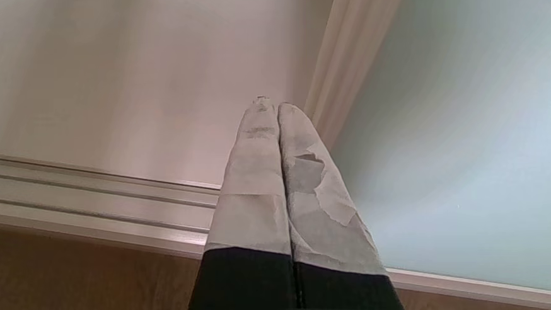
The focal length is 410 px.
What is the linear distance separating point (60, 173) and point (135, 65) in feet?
0.697

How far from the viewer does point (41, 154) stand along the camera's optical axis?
1.931 ft

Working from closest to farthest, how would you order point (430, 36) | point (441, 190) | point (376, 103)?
point (430, 36)
point (376, 103)
point (441, 190)

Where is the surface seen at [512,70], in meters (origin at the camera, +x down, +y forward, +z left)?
(-0.043, 0.212, -0.119)

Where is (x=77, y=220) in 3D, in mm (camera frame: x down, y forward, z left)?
(102, 607, 308)

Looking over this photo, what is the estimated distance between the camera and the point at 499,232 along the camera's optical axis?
0.438 meters

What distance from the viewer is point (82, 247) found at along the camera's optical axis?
61.0 centimetres

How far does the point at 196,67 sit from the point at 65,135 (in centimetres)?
23.5

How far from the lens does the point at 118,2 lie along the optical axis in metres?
0.700

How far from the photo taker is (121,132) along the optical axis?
24.10 inches

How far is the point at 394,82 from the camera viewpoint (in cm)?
23.1

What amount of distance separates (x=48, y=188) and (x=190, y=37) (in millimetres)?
334

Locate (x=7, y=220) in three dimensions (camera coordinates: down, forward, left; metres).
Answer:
(0.103, 0.599, 0.419)

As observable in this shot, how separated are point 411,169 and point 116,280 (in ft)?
1.545

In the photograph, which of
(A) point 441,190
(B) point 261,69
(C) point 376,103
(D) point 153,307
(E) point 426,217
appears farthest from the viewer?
(B) point 261,69

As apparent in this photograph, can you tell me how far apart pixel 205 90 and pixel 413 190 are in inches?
15.26

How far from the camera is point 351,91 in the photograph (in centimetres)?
24.0

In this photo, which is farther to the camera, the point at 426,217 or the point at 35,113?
the point at 35,113

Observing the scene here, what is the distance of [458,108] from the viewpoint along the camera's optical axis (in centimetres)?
24.8

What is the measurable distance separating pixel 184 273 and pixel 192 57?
0.348 metres

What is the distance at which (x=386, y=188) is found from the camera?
1.209 ft

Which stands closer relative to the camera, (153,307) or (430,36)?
(430,36)
